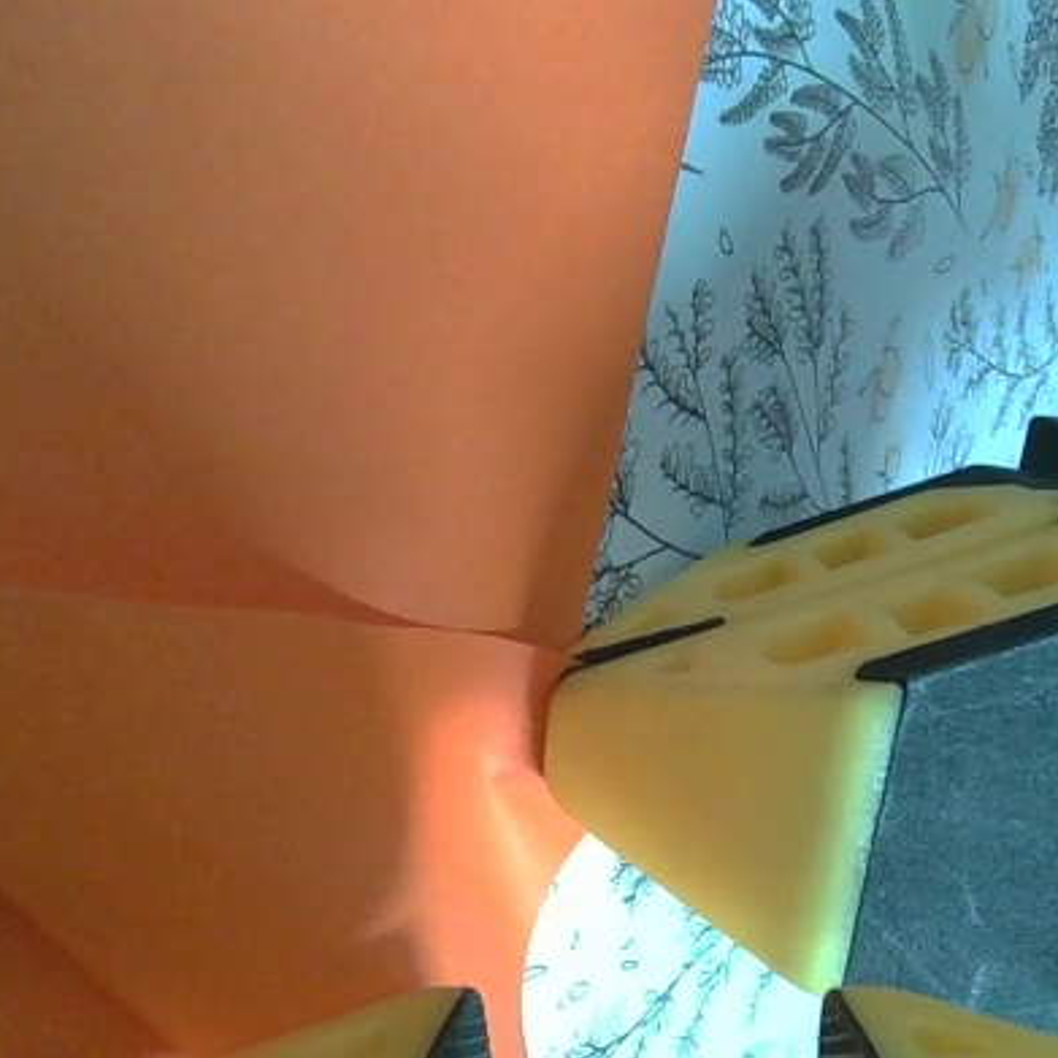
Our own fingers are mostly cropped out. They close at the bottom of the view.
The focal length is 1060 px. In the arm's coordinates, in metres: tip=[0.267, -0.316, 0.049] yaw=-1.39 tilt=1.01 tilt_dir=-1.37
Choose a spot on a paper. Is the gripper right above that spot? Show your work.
Paper: at (166, 323)
Going straight down, the gripper lands at: (393, 915)
Gap right in the image ≈ -0.012 m
Gap up in the image ≈ 0.061 m
Image right, in the arm's axes = (cos(yaw), sin(yaw)) = (cos(-1.39), sin(-1.39)) = (0.180, -0.984)
Image up, in the arm's axes = (-sin(yaw), cos(yaw)) = (0.984, 0.180)
Move = gap right × image right + gap up × image up = -0.012 × (0.180, -0.984) + 0.061 × (0.984, 0.180) = (0.058, 0.023) m
New position = tip + move = (0.267, -0.316) + (0.058, 0.023) = (0.325, -0.293) m
Length of the move = √(0.058² + 0.023²) = 0.062 m
Lined up (within 0.02 m)? 0.062 ≥ 0.02, so no
